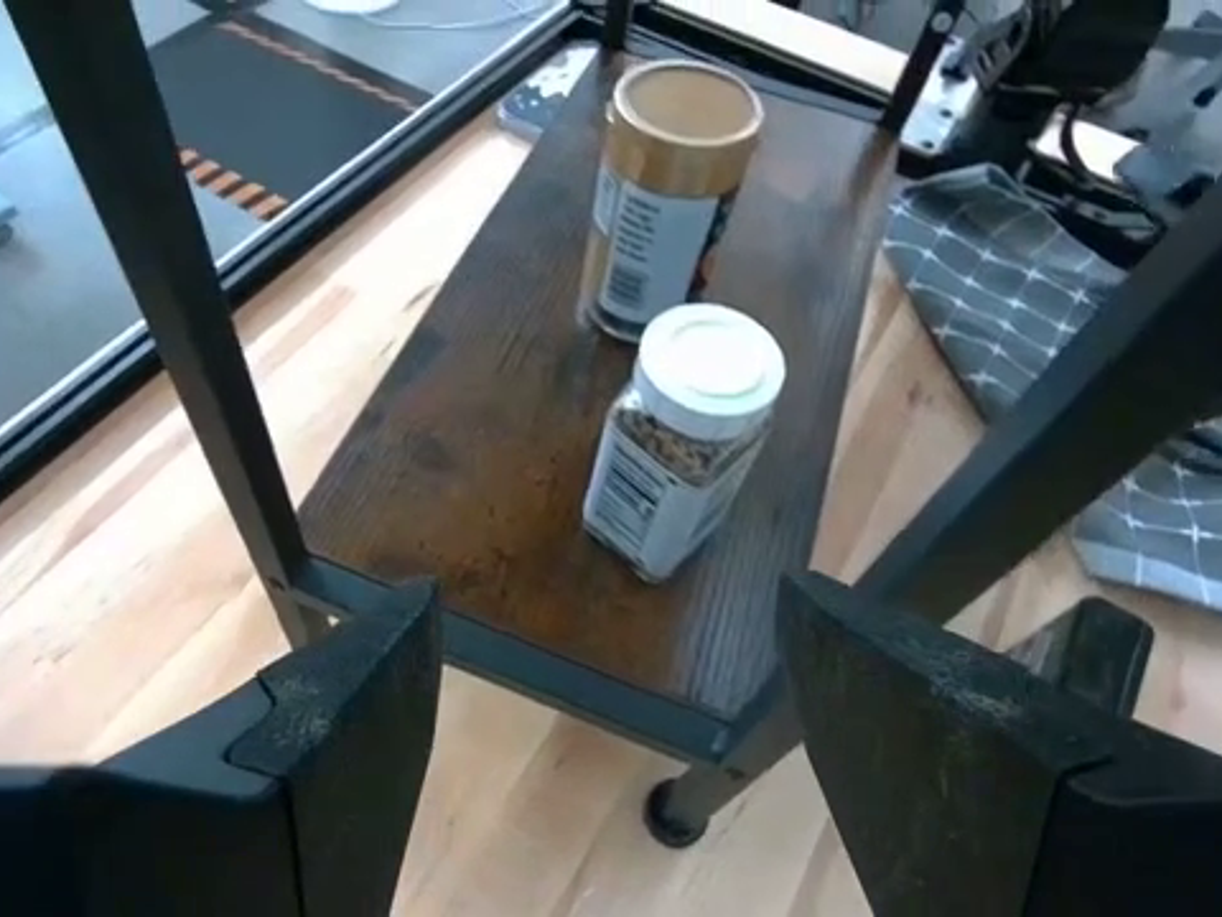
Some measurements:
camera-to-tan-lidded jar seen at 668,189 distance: 332mm
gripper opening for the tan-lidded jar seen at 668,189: 55mm
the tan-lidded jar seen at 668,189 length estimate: 122mm
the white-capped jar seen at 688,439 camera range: 269mm
